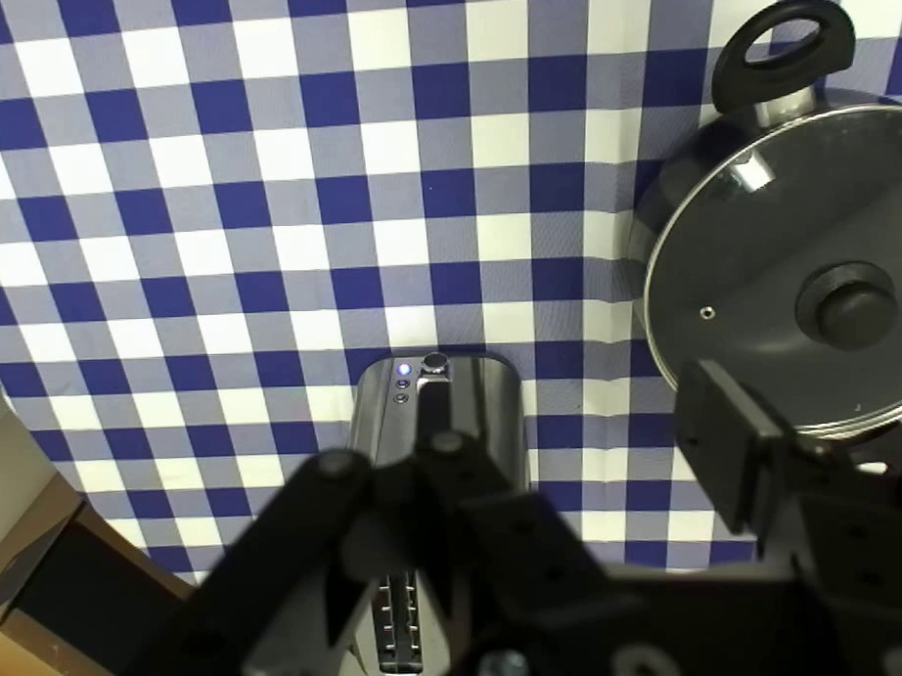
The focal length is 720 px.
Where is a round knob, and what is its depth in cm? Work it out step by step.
Location: (858, 310)
Opposite edges: (856, 283), (856, 349)
Span in the image = 349 − 283 = 66 px
True span ≈ 4.1 cm
Depth = focal length × true span ÷ span in the image = 720 × 4.1 ÷ 66 = 44.7 cm
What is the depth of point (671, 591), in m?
0.094
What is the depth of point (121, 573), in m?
1.010
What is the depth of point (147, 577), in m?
1.032
